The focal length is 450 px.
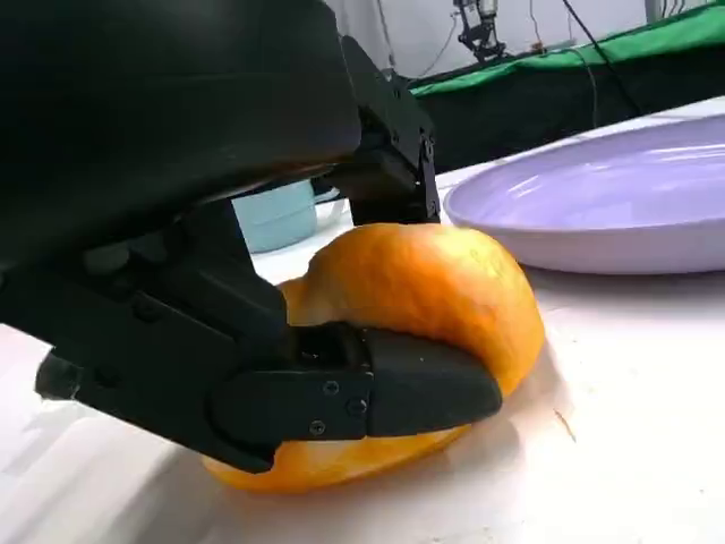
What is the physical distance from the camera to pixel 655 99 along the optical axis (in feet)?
2.829

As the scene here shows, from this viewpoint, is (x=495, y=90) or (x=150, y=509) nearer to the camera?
(x=150, y=509)

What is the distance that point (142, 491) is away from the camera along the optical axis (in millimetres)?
144

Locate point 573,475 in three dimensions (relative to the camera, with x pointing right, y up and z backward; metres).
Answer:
(0.051, -0.051, -0.110)

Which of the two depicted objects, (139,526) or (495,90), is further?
(495,90)

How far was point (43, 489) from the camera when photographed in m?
0.159

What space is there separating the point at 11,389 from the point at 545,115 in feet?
3.193

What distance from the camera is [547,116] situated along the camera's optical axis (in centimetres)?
92.9

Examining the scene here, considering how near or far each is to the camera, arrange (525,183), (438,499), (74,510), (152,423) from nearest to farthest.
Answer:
(152,423), (438,499), (74,510), (525,183)

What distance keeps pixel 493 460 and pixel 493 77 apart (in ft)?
3.144

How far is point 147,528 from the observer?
12.8 cm

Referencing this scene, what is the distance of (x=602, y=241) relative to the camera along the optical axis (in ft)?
0.569

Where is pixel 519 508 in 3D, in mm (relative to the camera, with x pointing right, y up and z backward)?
(36, -56, -106)

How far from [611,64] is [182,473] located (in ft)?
3.308

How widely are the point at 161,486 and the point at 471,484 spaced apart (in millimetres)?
99

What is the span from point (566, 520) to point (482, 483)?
22 millimetres

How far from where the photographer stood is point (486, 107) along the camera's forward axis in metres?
0.953

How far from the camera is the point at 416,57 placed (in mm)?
1791

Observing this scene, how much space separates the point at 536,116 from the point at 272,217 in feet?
2.468

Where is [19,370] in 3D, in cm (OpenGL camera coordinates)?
(-22.5, -6.2, -28.4)

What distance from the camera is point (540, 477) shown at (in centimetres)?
11.2

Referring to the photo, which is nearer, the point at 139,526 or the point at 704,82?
the point at 139,526

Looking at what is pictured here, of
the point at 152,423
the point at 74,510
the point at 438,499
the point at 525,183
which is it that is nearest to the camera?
the point at 152,423
